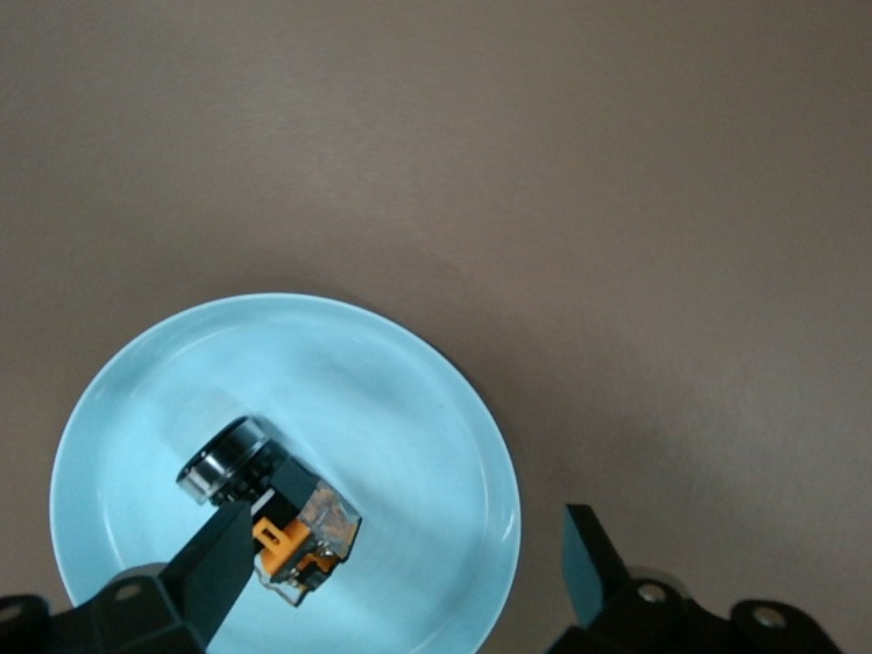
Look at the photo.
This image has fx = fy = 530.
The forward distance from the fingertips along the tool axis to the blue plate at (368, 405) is 6 cm.
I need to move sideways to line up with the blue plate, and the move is 2 cm to the left.
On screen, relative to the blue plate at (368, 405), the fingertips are lower.
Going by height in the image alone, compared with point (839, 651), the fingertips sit higher.
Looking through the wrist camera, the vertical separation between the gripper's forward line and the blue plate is 3 cm up.
